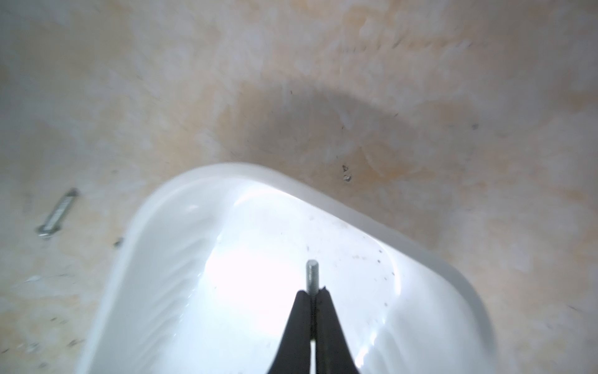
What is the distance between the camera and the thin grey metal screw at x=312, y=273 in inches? 3.7 in
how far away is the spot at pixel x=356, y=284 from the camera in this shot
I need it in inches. 5.9 in
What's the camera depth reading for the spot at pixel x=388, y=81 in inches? 5.5 in
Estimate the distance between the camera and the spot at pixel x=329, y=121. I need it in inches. 5.6 in
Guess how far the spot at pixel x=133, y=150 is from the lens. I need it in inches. 5.8 in
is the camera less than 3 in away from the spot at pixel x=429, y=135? no
